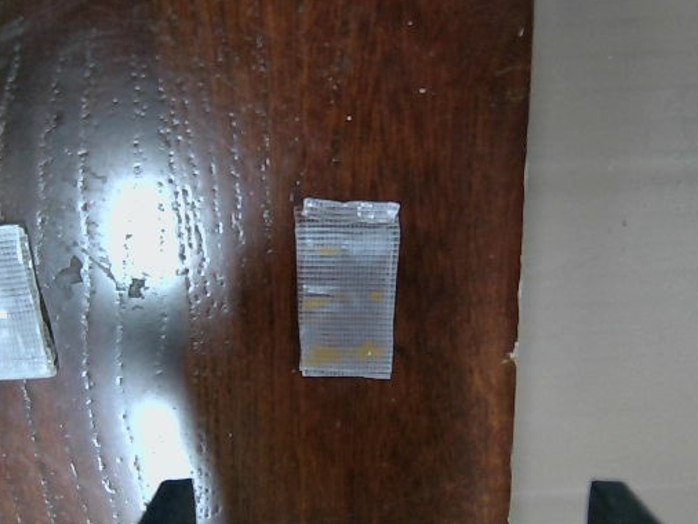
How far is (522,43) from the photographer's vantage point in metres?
0.20

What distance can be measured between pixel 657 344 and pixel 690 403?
0.178ft

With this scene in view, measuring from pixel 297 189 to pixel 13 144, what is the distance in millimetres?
88

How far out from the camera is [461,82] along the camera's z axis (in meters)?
0.20

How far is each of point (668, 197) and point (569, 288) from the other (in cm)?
8.5

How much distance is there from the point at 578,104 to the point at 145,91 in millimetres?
302

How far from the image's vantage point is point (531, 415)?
1.508 feet

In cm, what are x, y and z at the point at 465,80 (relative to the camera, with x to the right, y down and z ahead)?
(3.5, -5.5, 19.9)

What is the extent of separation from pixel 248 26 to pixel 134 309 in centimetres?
9.6

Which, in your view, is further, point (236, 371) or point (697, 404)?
point (697, 404)

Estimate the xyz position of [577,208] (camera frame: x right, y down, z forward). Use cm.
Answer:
(14.9, -3.4, 42.6)

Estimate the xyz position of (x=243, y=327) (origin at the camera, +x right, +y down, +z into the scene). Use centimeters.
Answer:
(-3.5, 2.2, 21.2)

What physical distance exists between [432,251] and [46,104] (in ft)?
0.42

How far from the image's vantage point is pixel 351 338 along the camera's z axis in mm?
214

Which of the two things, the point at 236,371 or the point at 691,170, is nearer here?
the point at 236,371

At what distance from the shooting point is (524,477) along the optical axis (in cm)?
47.1

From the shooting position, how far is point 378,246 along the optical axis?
0.21m

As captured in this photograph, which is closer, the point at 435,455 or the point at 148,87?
the point at 148,87

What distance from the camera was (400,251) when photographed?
0.685 feet

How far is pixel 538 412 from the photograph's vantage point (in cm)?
45.9

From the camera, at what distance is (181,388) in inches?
8.50

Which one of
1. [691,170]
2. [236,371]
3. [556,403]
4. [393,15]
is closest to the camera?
[393,15]

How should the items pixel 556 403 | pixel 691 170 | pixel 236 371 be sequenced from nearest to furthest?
pixel 236 371 → pixel 691 170 → pixel 556 403
